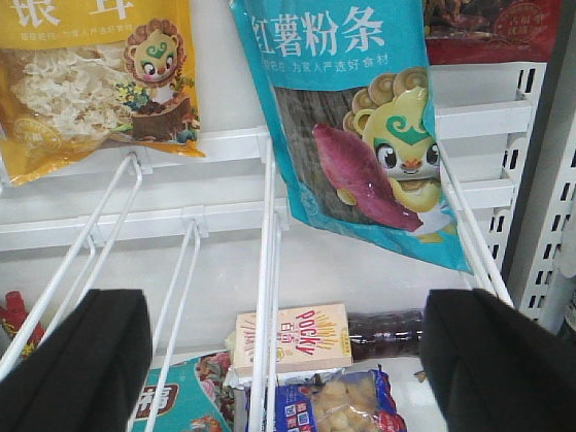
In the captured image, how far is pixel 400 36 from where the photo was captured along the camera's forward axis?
344mm

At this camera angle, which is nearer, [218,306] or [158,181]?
[158,181]

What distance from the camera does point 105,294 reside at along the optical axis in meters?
0.101

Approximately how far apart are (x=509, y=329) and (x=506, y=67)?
18.99 inches

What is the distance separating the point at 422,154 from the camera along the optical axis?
1.284ft

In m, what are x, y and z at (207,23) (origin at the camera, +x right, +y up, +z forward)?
(-0.074, 0.177, 0.460)

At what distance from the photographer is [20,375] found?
0.265 feet

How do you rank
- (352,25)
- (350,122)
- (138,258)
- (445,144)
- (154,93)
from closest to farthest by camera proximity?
(352,25) → (350,122) → (154,93) → (445,144) → (138,258)

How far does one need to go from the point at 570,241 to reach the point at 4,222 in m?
0.683

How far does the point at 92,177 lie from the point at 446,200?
0.383 meters

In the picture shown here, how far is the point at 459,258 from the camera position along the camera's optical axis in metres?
0.432

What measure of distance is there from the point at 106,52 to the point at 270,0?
0.141 metres

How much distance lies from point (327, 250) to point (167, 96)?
299 millimetres

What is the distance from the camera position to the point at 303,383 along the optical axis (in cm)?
67.6

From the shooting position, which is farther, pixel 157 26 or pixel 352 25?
pixel 157 26

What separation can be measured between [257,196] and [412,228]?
214 mm

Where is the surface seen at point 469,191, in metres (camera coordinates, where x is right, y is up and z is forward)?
(0.202, 0.028, 0.573)

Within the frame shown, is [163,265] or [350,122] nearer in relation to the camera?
[350,122]

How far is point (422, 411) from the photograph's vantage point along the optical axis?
2.169 ft

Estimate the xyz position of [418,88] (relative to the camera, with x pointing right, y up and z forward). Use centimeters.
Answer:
(9.4, 9.2, 36.5)

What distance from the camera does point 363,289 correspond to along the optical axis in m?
0.706

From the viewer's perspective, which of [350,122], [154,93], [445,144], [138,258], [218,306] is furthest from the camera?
[218,306]

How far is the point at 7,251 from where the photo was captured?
0.609m
